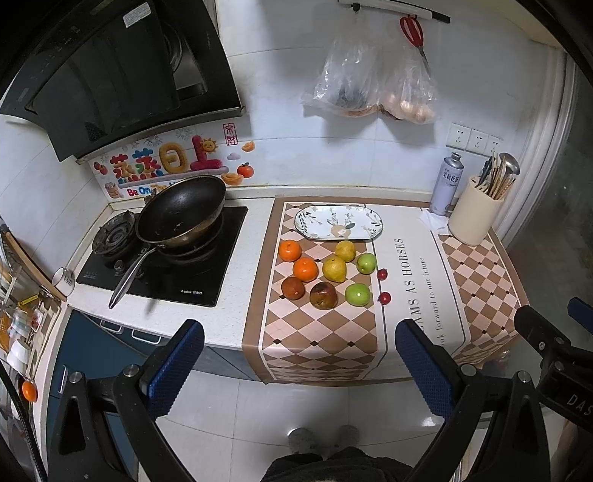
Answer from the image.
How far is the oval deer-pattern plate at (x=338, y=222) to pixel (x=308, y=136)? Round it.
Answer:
Close to 30 centimeters.
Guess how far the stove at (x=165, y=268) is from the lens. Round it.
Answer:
Close to 65 centimeters.
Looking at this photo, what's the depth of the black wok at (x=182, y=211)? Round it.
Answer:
Maybe 73 centimeters.
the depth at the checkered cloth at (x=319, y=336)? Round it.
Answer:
About 50 centimeters.
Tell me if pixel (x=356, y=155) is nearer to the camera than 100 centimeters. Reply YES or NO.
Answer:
YES.
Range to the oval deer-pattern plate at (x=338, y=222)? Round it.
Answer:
74 centimeters from the camera.
